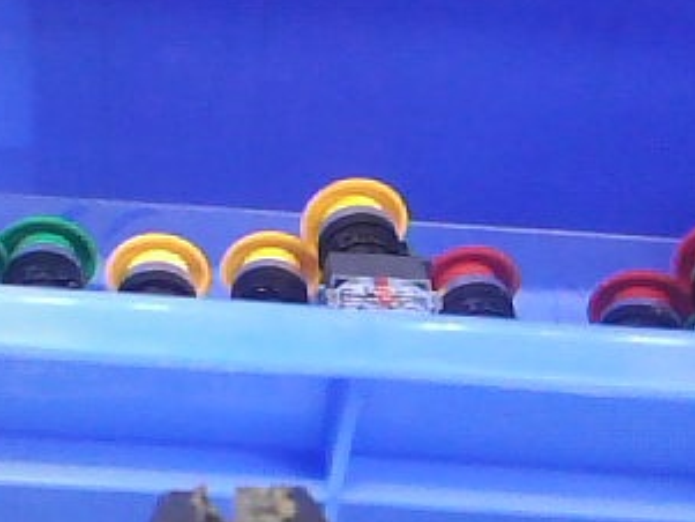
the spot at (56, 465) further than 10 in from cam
no
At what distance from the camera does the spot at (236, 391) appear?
Depth: 16.9 cm.
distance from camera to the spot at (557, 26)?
Somewhere near 47.1 cm.
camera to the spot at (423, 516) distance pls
It's 18.9 cm away.
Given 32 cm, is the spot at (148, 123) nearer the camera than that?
no
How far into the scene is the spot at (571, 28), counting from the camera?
Roughly 47.2 cm from the viewpoint.
